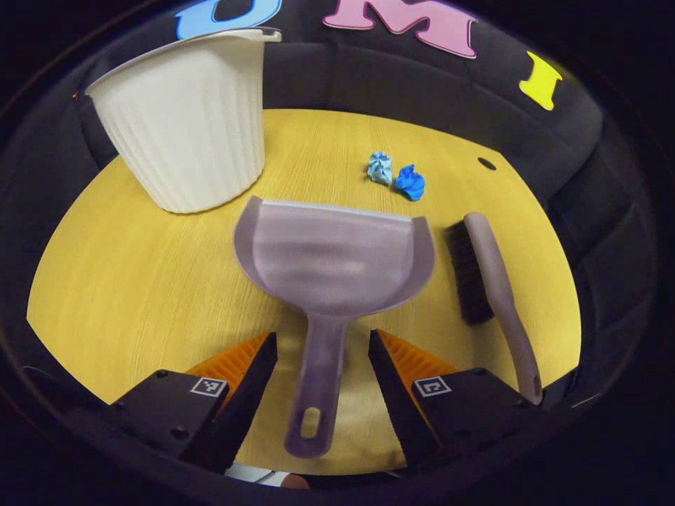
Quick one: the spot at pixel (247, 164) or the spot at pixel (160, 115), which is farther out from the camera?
the spot at pixel (247, 164)
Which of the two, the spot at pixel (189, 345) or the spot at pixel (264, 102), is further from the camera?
the spot at pixel (264, 102)
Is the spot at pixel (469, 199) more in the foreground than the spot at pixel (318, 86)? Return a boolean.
true
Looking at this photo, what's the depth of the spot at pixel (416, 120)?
about 18.5 inches
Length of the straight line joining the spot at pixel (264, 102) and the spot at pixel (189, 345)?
about 24.2 inches
